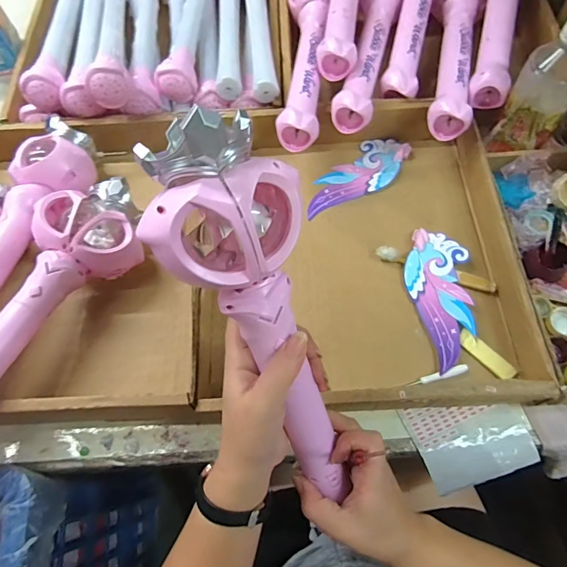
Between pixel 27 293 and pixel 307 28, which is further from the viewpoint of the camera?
pixel 307 28

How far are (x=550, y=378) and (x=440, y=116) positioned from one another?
0.31 metres

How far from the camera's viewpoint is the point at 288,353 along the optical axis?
0.914 feet

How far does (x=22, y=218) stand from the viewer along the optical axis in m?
0.46

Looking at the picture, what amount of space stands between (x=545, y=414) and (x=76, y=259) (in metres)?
0.52

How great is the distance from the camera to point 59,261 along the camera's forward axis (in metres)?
0.43

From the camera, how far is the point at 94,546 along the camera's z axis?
20.55 inches

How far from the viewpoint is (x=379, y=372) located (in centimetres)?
45.3

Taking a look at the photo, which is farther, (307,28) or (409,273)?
(307,28)

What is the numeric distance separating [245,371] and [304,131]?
12.07 inches

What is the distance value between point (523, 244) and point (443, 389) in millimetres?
234

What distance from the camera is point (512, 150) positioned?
52.6 cm

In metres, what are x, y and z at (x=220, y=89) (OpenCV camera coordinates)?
(-0.083, -0.255, 0.541)

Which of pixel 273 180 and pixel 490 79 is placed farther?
pixel 490 79

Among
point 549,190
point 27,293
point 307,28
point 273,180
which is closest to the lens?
point 273,180

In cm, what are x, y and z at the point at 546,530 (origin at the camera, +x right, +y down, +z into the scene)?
(54.6, 51.3, 85.5)

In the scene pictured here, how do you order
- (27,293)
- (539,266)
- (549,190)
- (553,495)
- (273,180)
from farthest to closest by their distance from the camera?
(553,495) > (549,190) > (539,266) > (27,293) > (273,180)

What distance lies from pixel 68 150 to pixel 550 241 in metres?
0.57

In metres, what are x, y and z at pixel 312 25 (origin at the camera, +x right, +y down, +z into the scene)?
(0.041, -0.360, 0.576)

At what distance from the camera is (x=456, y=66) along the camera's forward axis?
51.8cm

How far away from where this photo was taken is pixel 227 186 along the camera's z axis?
0.23m

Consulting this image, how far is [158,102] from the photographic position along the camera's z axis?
1.805ft

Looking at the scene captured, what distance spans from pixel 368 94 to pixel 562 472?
51.8 cm
